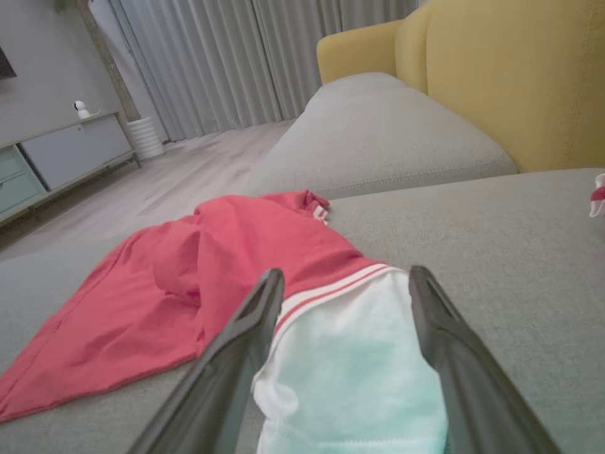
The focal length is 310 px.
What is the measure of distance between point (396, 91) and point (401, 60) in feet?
2.94

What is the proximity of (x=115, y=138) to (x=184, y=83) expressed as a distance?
125.7cm

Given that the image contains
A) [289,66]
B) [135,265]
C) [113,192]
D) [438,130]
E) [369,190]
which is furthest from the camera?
[289,66]

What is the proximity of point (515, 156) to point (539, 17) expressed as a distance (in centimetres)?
22.3

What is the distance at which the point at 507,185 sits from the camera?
0.35m

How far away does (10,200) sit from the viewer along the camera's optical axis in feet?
6.32

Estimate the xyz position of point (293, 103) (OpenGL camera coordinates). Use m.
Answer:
(-0.082, 1.352, -3.575)

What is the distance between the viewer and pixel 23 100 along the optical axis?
2423mm

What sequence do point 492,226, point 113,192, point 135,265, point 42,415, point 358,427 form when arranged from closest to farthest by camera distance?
1. point 358,427
2. point 42,415
3. point 492,226
4. point 135,265
5. point 113,192

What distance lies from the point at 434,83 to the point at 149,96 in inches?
137.46

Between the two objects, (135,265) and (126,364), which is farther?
(135,265)

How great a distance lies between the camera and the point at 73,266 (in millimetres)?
425

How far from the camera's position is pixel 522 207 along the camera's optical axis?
28.7 centimetres

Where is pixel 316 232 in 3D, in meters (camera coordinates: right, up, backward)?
(0.011, -0.005, -0.238)

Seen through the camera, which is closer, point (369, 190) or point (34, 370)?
point (34, 370)

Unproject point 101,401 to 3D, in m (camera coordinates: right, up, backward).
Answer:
(-0.131, -0.114, -0.208)

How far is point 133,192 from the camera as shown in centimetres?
227.8

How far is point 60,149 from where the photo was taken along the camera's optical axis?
225.4 cm

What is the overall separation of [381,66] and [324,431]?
8.936ft

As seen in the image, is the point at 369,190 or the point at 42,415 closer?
the point at 42,415

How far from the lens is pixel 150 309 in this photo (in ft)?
0.85

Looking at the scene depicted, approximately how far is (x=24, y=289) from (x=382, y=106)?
0.95 metres

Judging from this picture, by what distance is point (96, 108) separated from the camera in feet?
9.91
